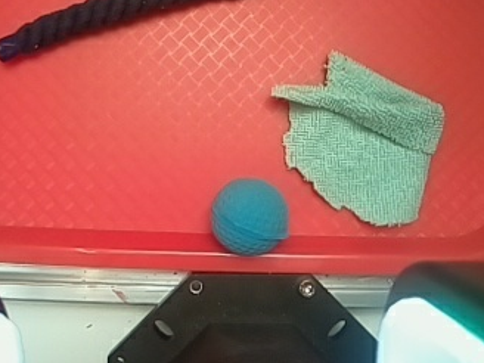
Question: Judging by the image, how wide do you think the ball at x=250, y=217 is? Use inches.
Answer: 1.6

Question: The ball at x=250, y=217 is how far from the camera? Use inches.
Answer: 9.7

